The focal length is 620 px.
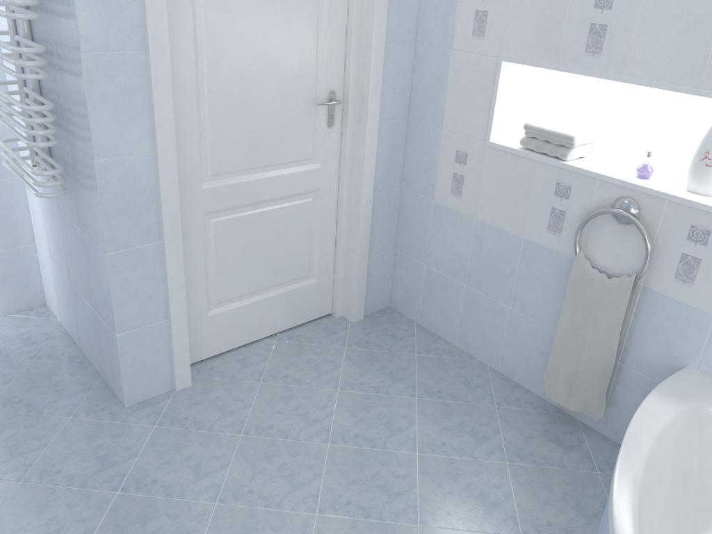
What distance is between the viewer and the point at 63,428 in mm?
2303

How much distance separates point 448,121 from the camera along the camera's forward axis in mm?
2684

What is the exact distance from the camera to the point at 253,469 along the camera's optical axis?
7.14 feet

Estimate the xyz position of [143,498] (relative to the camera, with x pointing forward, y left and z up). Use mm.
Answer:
(2031, 700, -761)

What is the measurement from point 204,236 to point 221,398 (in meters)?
0.67

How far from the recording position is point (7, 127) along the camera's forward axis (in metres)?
2.22

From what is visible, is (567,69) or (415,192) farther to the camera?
(415,192)

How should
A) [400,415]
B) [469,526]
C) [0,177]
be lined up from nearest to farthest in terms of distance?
1. [469,526]
2. [400,415]
3. [0,177]

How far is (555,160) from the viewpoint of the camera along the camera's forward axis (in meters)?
2.33

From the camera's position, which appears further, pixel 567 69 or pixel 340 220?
pixel 340 220

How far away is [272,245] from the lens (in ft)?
9.08

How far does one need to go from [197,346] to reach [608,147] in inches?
73.9

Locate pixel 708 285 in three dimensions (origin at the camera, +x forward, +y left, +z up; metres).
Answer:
(2.01, -1.15, -0.06)

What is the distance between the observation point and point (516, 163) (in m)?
2.47

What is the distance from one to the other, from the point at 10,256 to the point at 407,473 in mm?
2091

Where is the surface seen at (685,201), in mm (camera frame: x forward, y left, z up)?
(2003, -1070, 211)

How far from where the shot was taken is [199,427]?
236 cm

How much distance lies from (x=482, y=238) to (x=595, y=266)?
529 millimetres

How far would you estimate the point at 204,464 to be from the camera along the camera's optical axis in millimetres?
2186

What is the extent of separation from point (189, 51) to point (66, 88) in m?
0.43

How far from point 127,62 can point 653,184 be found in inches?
70.5

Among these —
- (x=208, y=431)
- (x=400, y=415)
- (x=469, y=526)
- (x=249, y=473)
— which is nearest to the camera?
(x=469, y=526)
